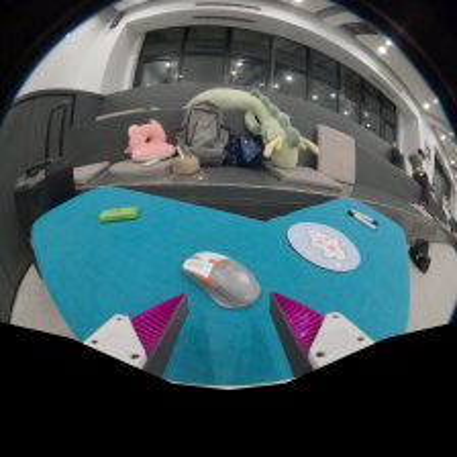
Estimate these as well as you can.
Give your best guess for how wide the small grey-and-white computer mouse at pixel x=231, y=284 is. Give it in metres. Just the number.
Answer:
0.061
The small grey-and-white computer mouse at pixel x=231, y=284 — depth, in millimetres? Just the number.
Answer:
228
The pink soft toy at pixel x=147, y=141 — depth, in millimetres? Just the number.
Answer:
1017
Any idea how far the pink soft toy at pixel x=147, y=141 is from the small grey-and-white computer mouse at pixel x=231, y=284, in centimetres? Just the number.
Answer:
116.3
